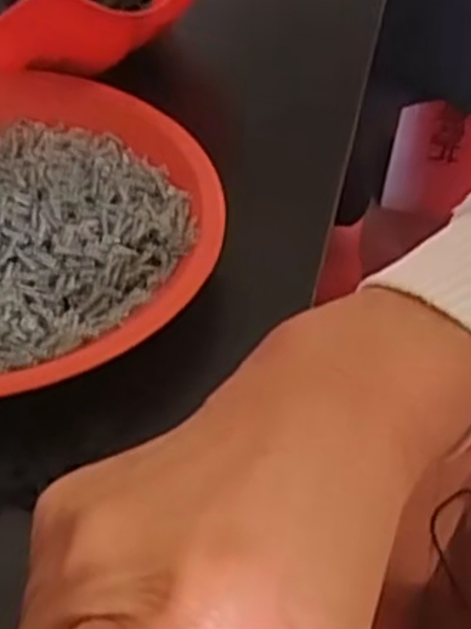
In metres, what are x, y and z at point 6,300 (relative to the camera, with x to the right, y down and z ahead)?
(-0.084, -0.005, 0.318)

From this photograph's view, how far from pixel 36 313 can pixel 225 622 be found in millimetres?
182

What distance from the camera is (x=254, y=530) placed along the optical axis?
0.568 feet

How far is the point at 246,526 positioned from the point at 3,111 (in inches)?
11.40

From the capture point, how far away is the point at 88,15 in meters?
0.382

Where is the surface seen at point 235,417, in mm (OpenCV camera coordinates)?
(0, 25, 212)

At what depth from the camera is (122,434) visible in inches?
11.94

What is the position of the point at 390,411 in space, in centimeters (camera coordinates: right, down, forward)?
(3.7, 2.4, 21.2)

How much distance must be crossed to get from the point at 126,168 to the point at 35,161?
0.039 meters

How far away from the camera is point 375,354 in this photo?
0.739 feet

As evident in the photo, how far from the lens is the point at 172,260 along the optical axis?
1.094 feet

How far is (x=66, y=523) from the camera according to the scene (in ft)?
0.604

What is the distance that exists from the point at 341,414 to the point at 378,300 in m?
0.046

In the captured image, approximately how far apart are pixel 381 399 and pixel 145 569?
0.256 ft

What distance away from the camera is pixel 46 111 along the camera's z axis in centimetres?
40.3

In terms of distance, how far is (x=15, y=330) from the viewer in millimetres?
309

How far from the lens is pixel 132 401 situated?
0.312 m
